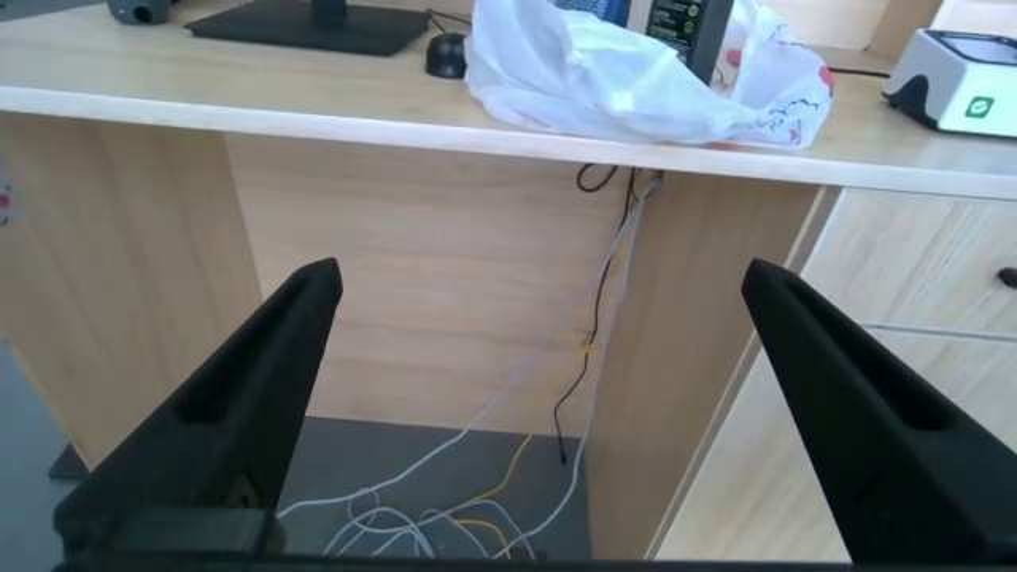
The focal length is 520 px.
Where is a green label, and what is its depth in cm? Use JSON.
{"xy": [979, 105], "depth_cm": 44.6}
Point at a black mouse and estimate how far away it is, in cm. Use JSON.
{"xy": [447, 54], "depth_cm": 49.2}
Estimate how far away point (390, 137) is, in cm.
38.1
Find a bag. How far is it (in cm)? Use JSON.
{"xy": [542, 64], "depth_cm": 36.4}
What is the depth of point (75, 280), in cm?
64.6
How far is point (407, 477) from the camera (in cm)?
119.2
